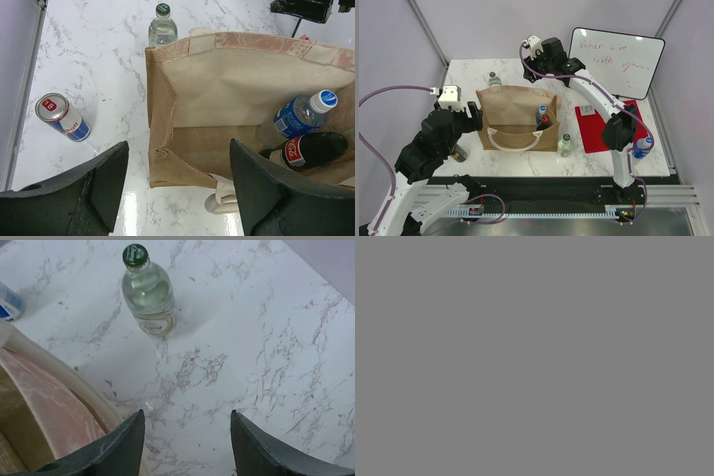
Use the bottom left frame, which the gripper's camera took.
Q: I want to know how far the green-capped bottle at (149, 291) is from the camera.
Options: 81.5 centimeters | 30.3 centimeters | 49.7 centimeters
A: 30.3 centimeters
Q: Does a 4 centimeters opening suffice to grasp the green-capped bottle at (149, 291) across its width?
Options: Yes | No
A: No
